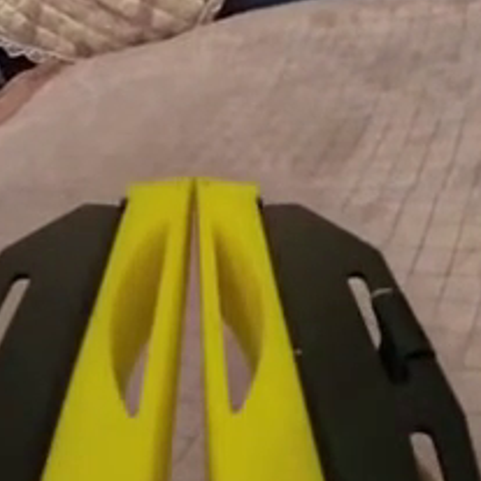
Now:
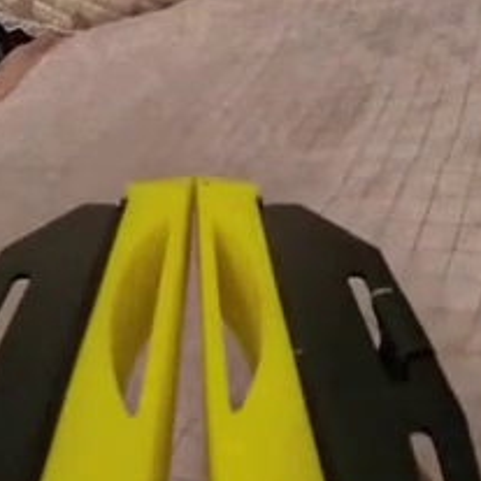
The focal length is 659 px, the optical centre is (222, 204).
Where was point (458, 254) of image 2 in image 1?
[453, 277]
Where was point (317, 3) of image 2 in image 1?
[317, 37]
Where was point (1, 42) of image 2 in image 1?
[3, 68]
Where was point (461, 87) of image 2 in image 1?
[456, 120]
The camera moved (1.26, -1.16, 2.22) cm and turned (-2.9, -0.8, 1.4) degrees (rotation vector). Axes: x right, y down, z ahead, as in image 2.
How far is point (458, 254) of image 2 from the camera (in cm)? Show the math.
Match in image 1: (453, 277)
Lens distortion: too large to triangulate
Depth by eye ≈ 51.6 cm
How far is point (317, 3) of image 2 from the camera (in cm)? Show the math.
Match in image 1: (317, 37)
Lens distortion: too large to triangulate
Depth by eye ≈ 117.4 cm
